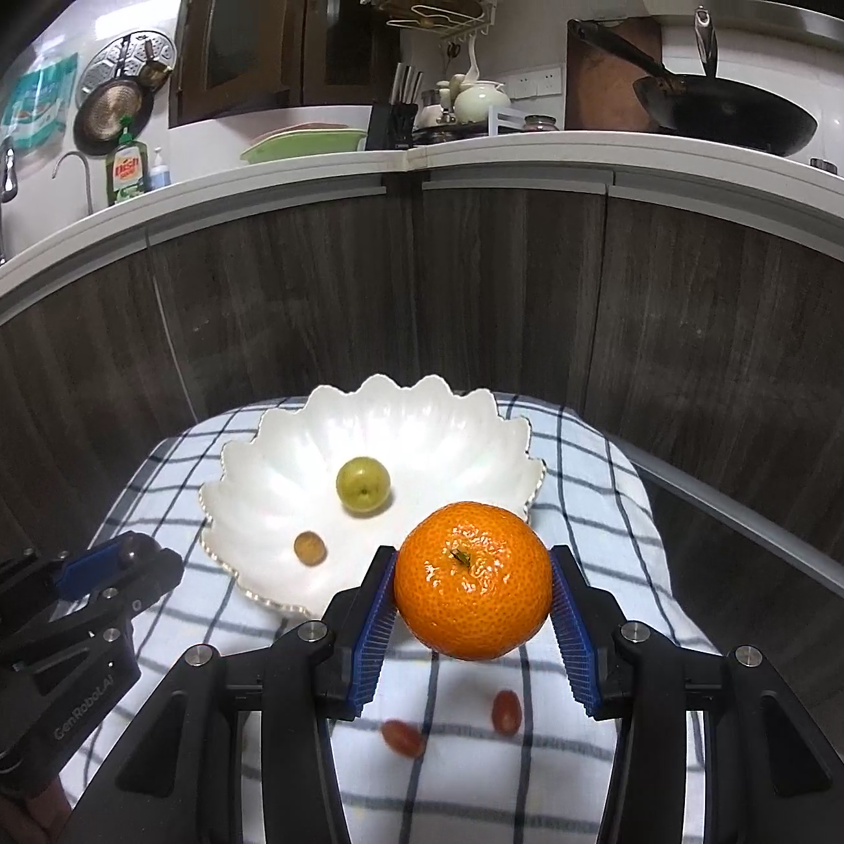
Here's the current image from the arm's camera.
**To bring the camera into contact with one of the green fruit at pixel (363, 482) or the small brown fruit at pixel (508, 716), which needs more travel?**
the green fruit

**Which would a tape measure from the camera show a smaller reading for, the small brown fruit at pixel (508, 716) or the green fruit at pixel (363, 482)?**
the small brown fruit

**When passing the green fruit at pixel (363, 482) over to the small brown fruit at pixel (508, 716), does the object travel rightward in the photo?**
yes

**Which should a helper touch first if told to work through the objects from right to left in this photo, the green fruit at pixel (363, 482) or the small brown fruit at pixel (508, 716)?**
the small brown fruit

